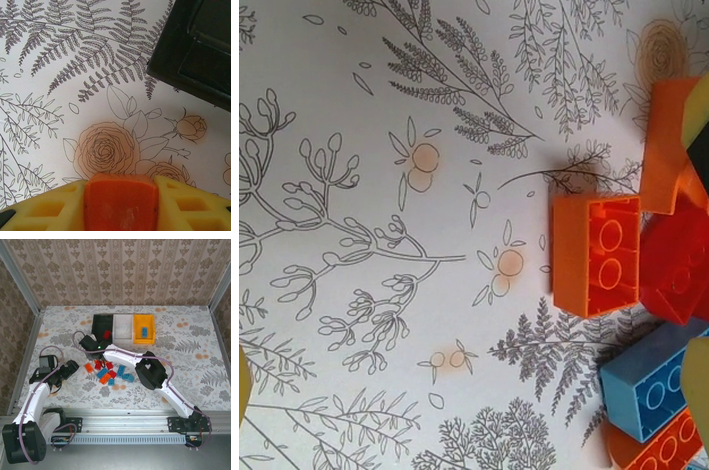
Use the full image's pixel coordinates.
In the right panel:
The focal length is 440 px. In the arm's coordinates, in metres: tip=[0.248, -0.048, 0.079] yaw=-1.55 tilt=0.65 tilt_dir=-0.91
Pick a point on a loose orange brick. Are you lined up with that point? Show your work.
Loose orange brick: pixel (596, 255)
Where the gripper would land if lowered vertically: (362, 287)
Offset right in the picture ≈ 0.094 m
Offset up in the picture ≈ 0.002 m
Picture right, in the arm's axes = (cos(yaw), sin(yaw)) = (cos(-1.55), sin(-1.55)) = (0.021, -1.000)
Picture up, in the arm's axes = (-sin(yaw), cos(yaw)) = (1.000, 0.021)
Move = offset right * picture right + offset up * picture up = 0.094 * (0.021, -1.000) + 0.002 * (1.000, 0.021) = (0.004, -0.094) m
New position = tip + move = (0.248, -0.048) + (0.004, -0.094) = (0.252, -0.142) m
Length of the move = sqrt(0.004^2 + (-0.094)^2) = 0.094 m
Lined up (within 0.02 m)? 0.094 >= 0.02, so no
